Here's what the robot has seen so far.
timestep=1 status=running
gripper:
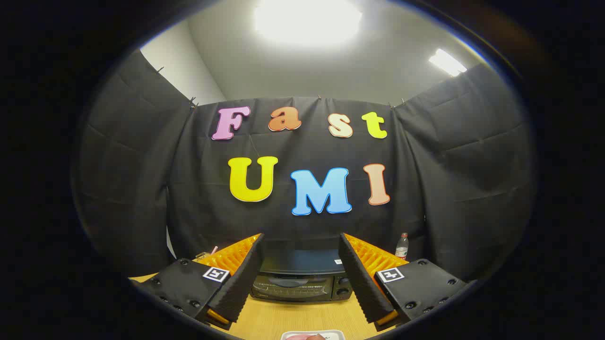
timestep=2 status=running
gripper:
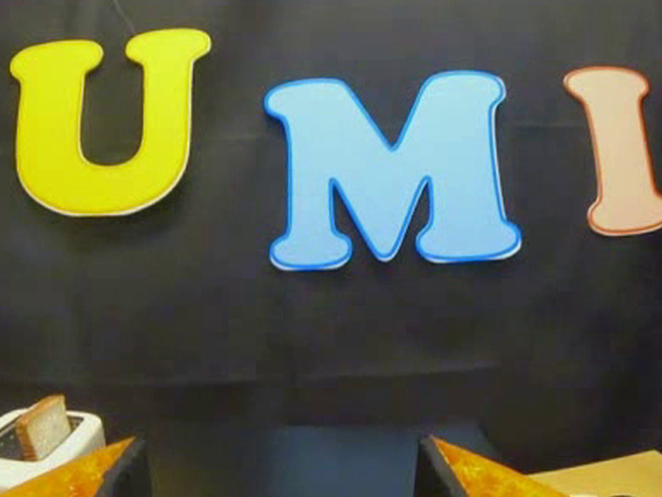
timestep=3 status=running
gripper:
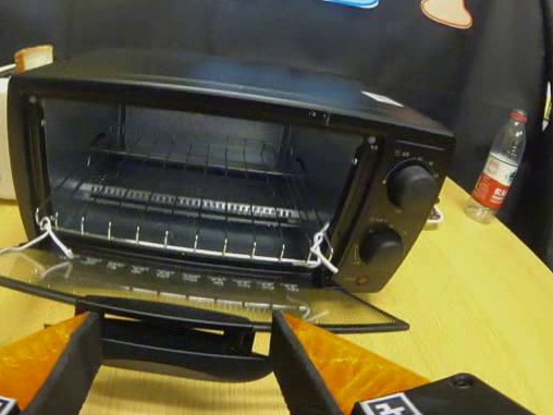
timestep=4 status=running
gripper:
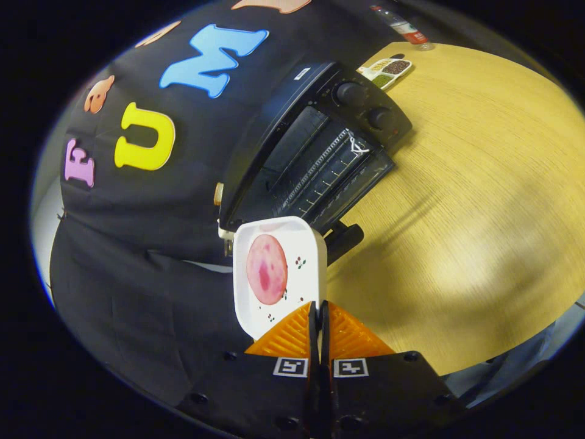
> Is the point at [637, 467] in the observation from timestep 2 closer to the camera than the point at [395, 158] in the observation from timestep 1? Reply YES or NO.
YES.
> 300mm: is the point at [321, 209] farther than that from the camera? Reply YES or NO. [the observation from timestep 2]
YES.
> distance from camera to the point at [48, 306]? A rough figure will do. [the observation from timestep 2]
702mm.
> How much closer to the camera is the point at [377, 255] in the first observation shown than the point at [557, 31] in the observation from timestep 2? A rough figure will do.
739mm.
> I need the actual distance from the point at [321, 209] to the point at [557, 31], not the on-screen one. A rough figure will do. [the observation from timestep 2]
542mm.
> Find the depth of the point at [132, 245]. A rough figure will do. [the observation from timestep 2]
725mm.
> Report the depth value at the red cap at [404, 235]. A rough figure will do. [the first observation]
566mm.
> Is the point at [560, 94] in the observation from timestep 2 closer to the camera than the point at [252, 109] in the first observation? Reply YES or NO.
YES.
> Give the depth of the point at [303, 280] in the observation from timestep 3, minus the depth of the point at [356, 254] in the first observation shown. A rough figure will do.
189mm.
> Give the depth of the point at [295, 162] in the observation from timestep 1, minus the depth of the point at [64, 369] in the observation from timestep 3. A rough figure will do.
867mm.
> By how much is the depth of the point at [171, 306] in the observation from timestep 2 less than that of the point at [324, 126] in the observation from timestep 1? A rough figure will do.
357mm.
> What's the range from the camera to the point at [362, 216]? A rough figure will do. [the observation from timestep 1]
875mm.
